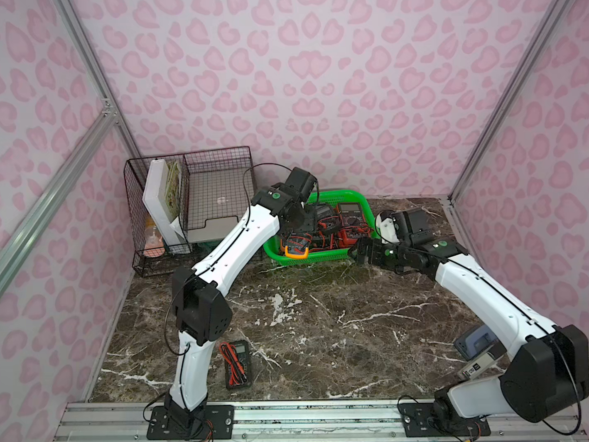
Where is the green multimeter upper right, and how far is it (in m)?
(329, 222), 0.977 m
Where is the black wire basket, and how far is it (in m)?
(173, 201), 0.976 m
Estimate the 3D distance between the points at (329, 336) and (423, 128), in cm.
74.2
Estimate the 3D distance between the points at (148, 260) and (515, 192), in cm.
119.0
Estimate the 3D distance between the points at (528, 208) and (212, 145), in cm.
100.7
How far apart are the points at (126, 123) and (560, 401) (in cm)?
121.0
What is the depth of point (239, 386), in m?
0.782
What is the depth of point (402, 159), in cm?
113.4
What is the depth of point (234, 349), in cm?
83.4
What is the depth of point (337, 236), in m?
1.050
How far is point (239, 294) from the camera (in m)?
0.974
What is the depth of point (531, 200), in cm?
88.1
